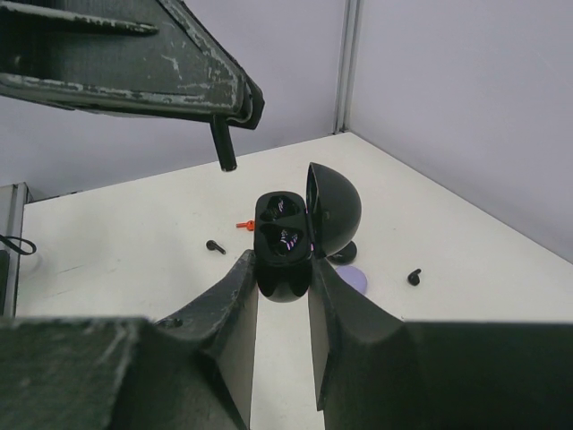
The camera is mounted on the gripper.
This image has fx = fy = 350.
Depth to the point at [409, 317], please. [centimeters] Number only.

42.3

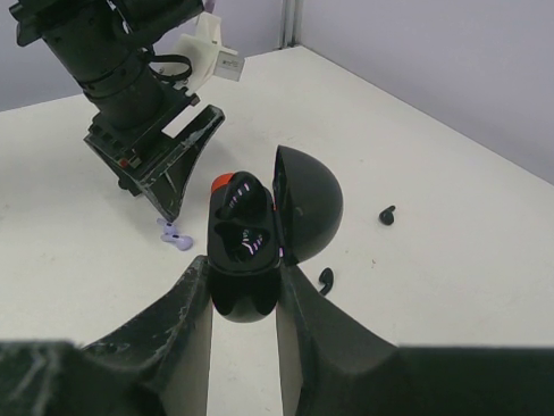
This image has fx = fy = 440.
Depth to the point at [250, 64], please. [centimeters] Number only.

78.0

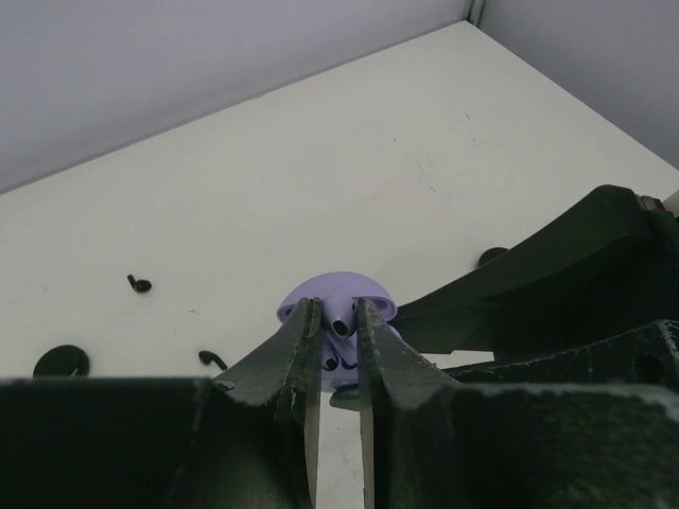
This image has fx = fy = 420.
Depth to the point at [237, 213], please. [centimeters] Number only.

50.9

